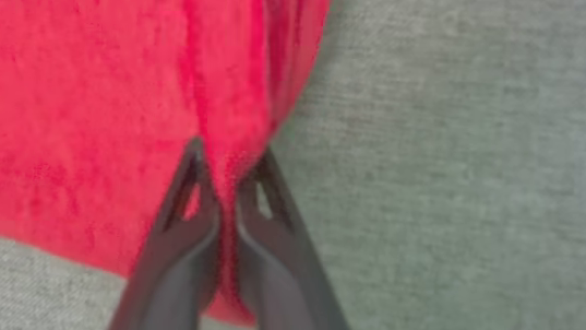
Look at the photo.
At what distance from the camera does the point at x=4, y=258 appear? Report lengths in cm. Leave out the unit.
12.9

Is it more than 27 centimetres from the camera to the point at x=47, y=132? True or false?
False.

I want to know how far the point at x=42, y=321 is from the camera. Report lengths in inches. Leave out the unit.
5.1

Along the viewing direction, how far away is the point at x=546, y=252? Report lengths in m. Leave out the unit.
0.118

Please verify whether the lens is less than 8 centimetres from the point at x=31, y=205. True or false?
False.

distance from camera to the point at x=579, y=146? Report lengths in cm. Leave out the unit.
11.4

